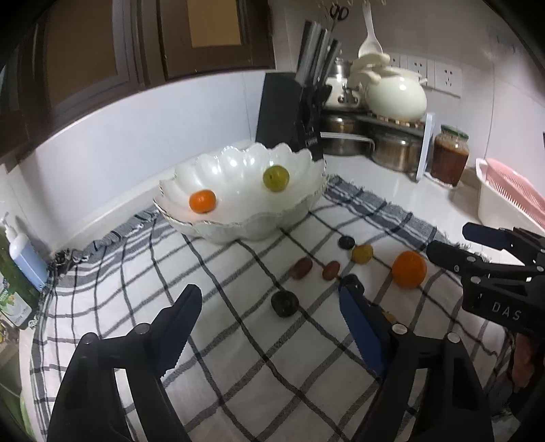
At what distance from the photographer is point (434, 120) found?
34.2cm

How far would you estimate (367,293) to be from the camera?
0.699 ft

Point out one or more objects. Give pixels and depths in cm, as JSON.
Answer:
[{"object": "checked cloth", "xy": [238, 357], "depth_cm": 17.3}]

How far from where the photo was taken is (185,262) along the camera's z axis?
0.277m

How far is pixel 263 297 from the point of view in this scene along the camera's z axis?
22.6cm

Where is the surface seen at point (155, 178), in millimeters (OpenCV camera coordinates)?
(-250, -116, 400)

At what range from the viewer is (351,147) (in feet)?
1.664

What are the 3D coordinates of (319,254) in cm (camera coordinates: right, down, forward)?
(6.4, 3.0, 26.7)

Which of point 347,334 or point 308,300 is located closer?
point 347,334

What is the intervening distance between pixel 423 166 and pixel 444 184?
0.104m

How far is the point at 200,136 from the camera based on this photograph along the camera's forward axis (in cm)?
43.4

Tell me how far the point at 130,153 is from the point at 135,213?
0.129 meters

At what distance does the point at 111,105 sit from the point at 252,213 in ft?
1.168

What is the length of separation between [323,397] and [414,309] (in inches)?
5.40

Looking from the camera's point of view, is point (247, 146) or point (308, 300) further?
point (247, 146)

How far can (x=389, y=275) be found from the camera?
8.88 inches

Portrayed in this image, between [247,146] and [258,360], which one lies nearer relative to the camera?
[258,360]

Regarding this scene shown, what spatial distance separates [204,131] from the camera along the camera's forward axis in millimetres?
434
